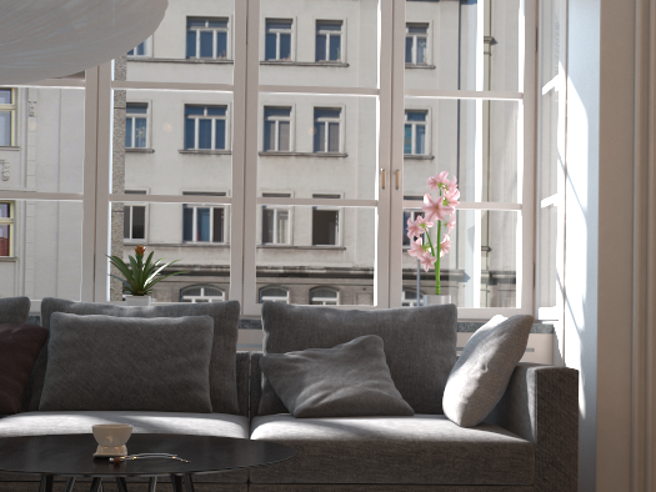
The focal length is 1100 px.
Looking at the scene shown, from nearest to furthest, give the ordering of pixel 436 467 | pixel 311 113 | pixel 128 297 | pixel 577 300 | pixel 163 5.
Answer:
pixel 163 5
pixel 436 467
pixel 577 300
pixel 128 297
pixel 311 113

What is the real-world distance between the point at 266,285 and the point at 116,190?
9.68 metres

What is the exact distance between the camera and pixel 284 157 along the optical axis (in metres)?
60.1

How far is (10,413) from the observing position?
13.6 ft

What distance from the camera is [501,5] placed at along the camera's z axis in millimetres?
55809

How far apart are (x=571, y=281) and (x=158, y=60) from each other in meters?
58.6

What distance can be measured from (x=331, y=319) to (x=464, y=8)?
55.9 m

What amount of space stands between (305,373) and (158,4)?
1.83 meters

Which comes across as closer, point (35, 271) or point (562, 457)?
point (562, 457)

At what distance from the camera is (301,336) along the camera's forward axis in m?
4.50

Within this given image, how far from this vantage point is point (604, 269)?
4.32 m

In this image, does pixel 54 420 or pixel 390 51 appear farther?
pixel 390 51

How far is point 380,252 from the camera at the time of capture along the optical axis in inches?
205

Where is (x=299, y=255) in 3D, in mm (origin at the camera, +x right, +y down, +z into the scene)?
(-1549, 522, 59509)

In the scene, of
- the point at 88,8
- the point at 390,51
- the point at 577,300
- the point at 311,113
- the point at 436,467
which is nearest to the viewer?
the point at 88,8

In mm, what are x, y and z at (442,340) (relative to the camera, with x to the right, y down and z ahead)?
(476, 391, 4564)

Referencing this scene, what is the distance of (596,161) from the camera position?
4375 mm

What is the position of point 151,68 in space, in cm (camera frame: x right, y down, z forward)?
(-972, -979, 6144)

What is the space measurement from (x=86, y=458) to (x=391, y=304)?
2.93 m

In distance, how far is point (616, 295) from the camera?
4.31 meters

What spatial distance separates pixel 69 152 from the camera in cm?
6060

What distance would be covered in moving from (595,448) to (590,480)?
0.47 feet

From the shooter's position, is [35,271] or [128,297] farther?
[35,271]
